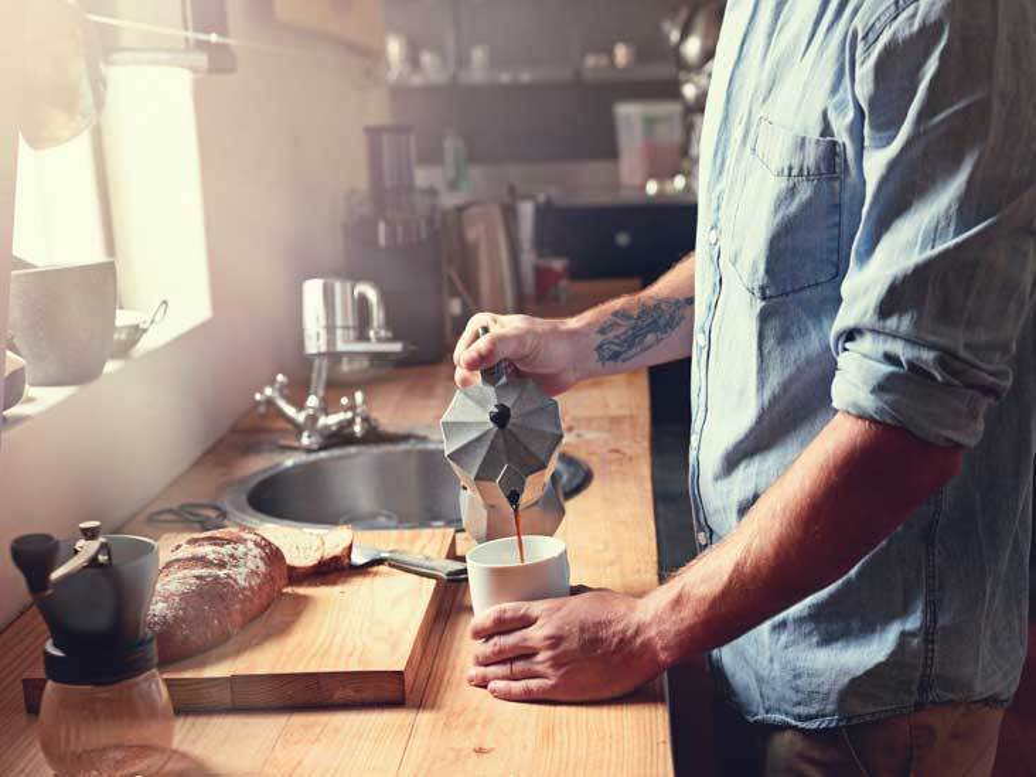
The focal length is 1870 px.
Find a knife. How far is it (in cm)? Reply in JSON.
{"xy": [409, 563], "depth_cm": 174.2}
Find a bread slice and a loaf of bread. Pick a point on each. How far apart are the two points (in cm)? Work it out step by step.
Bread slice: pixel (312, 549), depth ≈ 174.0 cm
Loaf of bread: pixel (213, 590), depth ≈ 158.8 cm
Difference in the image plane ≈ 7.1 cm
Depth difference = 174.0 - 158.8 = 15.2 cm
Distance = √(difference in the image plane² + depth difference²) = √(7.1² + 15.2²) = 16.8 cm
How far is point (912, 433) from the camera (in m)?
1.390
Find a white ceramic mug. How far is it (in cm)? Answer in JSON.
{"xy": [515, 575], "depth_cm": 154.6}
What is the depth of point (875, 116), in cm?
139.3
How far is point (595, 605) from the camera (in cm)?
152.5
